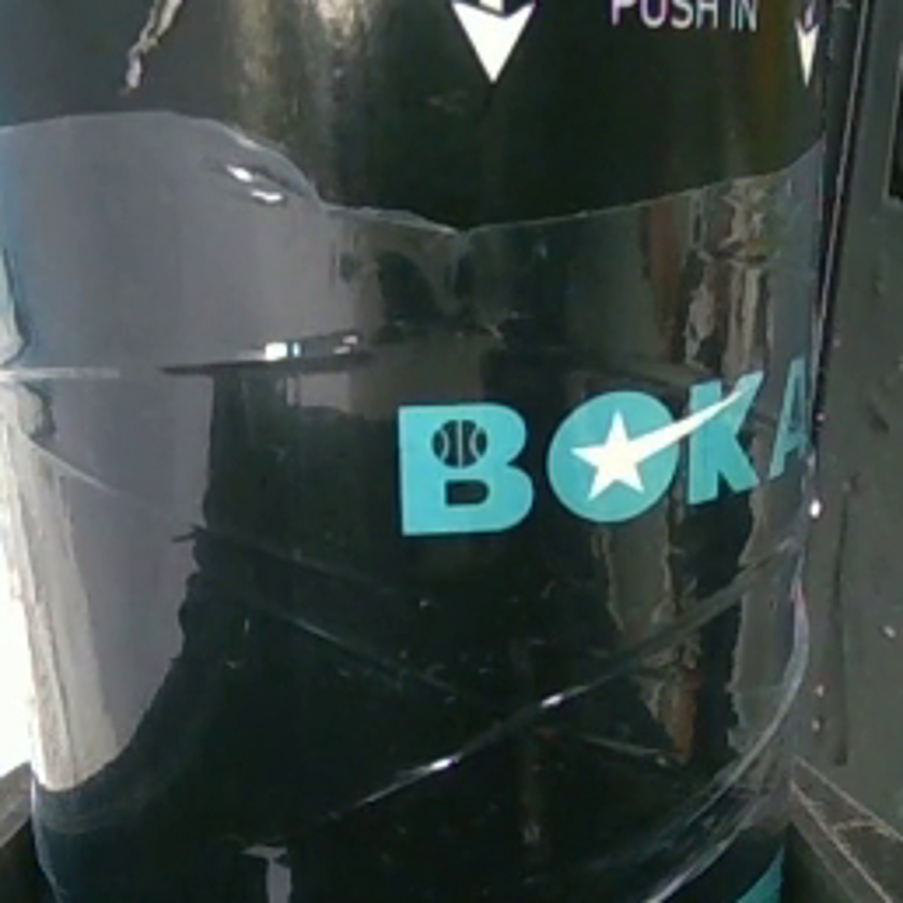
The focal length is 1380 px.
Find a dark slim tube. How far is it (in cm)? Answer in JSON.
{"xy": [400, 309], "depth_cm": 7.7}
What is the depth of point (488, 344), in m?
0.078
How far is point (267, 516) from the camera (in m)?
0.081
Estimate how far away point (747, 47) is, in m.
0.081
